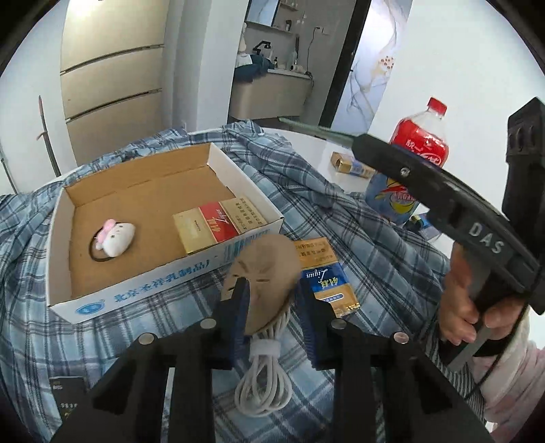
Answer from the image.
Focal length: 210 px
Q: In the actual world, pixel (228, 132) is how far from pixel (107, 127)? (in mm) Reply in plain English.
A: They're about 864 mm apart.
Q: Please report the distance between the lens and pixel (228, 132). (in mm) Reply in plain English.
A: Somewhere near 338 mm.
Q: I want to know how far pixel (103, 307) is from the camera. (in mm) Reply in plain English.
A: Roughly 125 mm.
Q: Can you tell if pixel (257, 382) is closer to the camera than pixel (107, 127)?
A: Yes.
